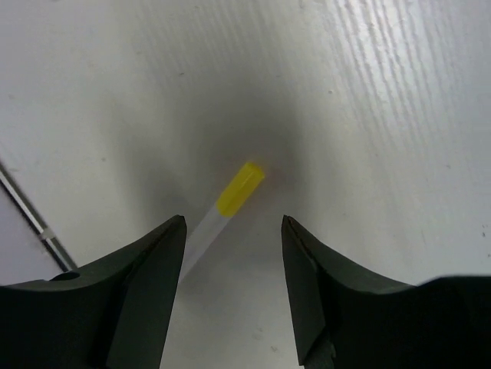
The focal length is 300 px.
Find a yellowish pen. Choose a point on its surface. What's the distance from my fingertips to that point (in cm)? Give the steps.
Where the fingertips would meet: pixel (233, 222), depth ≈ 14.9 cm
Yellowish pen: pixel (249, 176), depth ≈ 15.7 cm
Ahead = object depth - fingertip depth = 15.7 - 14.9 = 0.8 cm
Right of the fingertips ≈ 0.8 cm
Down from the fingertips ≈ -2.3 cm
Distance = √(ahead² + right² + down²) = √(0.8² + 0.8² + (-2.3)²) = 2.6 cm
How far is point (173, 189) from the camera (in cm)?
17.3
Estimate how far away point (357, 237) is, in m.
0.166
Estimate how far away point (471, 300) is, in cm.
3.2
